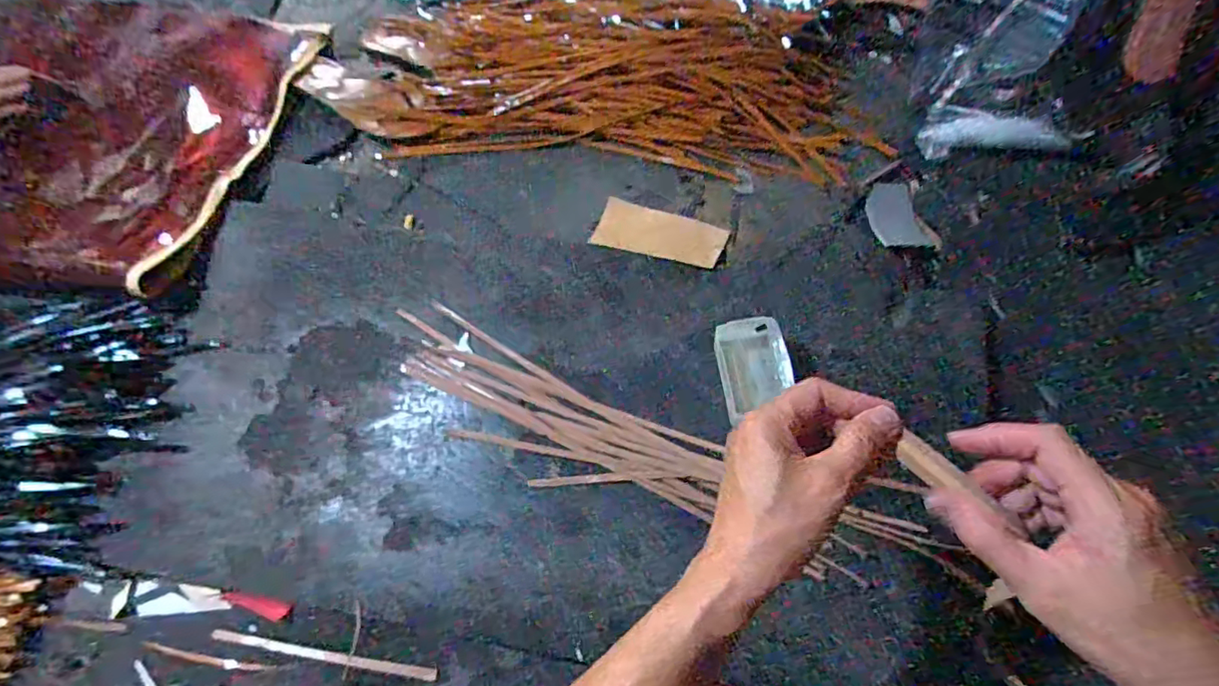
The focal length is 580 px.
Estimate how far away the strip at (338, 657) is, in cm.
56.3
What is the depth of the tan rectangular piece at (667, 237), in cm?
71.2
